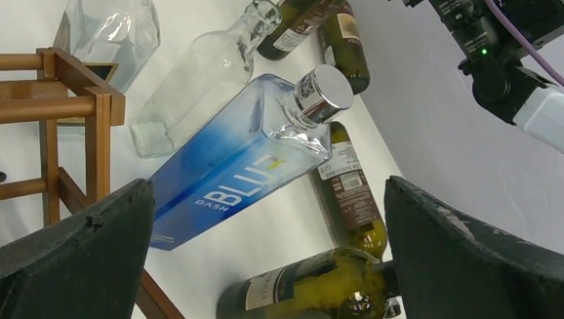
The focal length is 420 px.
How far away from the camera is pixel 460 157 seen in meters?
0.82

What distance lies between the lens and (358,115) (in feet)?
2.70

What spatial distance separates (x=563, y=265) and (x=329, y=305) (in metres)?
0.32

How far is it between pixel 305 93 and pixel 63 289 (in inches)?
8.03

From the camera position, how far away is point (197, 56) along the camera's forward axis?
385 millimetres

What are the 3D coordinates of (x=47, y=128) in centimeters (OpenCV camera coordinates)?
(-18.7, -2.5, 32.9)

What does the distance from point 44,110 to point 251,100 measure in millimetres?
128

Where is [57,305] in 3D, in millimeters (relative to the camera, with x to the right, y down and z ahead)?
(-44, 29, 83)

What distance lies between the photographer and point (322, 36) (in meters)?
0.82

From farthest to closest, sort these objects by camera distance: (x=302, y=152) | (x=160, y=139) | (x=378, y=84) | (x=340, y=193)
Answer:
(x=378, y=84)
(x=340, y=193)
(x=160, y=139)
(x=302, y=152)

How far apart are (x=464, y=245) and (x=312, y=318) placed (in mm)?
317

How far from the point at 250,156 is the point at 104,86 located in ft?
0.35

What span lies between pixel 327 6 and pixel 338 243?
0.36 meters

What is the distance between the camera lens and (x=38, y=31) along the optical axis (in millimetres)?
490

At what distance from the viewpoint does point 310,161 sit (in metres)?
0.30

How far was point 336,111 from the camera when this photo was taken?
0.885 feet

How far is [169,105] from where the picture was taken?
0.44m

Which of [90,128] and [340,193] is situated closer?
[90,128]

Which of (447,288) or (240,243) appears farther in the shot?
(240,243)

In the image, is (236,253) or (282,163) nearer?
(282,163)

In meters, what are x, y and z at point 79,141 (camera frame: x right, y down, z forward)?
(-0.229, -0.020, 0.470)

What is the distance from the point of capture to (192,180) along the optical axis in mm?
345

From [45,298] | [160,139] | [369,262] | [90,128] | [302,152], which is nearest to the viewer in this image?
[45,298]
